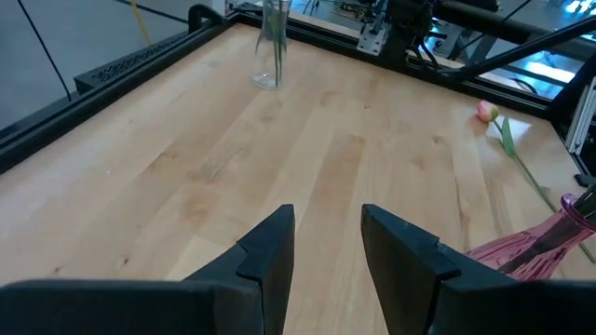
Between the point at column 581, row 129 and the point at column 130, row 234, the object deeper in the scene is the point at column 581, row 129.
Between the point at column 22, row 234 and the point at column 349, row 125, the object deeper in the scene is the point at column 349, row 125.
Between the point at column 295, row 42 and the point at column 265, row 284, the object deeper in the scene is the point at column 295, row 42.
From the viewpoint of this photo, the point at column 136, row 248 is 284mm away.
